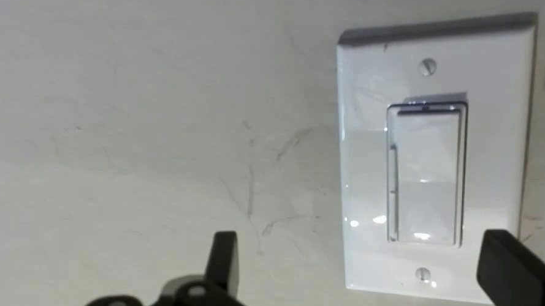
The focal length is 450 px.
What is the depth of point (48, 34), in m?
0.259
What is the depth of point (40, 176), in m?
0.295
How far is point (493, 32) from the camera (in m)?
0.180
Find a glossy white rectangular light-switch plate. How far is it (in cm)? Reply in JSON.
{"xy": [434, 78], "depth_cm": 19.0}
